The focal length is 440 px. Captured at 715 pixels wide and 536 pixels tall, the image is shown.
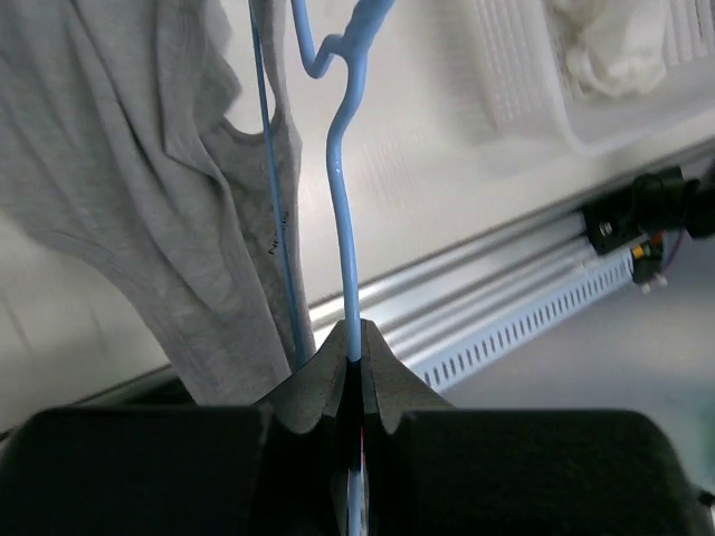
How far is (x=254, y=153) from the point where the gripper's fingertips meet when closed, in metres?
0.183

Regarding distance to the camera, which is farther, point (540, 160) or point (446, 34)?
point (540, 160)

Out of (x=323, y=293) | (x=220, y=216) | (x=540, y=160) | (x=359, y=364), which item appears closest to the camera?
(x=359, y=364)

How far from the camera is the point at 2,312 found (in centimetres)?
27.3

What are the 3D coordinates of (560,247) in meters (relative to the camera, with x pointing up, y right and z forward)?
(0.031, 0.229, 0.499)

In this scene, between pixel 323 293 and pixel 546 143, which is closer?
pixel 323 293

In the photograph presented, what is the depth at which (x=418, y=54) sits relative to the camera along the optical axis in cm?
39.9

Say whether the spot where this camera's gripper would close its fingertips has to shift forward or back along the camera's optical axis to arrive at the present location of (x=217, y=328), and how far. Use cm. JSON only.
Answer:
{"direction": "forward", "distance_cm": 15.8}

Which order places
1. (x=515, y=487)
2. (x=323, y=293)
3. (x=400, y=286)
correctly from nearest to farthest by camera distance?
(x=515, y=487)
(x=323, y=293)
(x=400, y=286)

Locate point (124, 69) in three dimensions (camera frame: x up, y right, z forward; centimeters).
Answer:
(12.8, -14.7, 27.0)

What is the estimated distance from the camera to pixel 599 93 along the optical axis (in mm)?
498

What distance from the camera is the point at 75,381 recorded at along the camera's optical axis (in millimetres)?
294

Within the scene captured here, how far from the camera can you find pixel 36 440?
33 millimetres

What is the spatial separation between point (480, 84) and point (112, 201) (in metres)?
0.350

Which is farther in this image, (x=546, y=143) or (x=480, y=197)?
(x=546, y=143)

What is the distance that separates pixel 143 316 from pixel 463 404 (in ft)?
1.028

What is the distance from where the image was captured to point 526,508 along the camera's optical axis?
2.9cm

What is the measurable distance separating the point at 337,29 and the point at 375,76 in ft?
0.159

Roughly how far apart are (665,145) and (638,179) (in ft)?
0.325

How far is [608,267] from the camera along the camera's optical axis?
54.2 centimetres

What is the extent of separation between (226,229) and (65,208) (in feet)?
0.335

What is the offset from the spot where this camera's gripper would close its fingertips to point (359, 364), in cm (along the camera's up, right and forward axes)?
(-0.4, 0.1, -4.8)

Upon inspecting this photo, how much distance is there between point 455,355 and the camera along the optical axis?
439 millimetres

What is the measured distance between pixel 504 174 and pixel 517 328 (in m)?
0.166

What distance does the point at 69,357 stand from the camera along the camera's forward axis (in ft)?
0.956

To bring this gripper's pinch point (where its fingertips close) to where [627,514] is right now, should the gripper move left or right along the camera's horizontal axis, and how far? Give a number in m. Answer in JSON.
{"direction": "right", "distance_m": 0.019}

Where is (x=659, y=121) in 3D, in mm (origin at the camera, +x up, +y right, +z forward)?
(141, 275, 397)
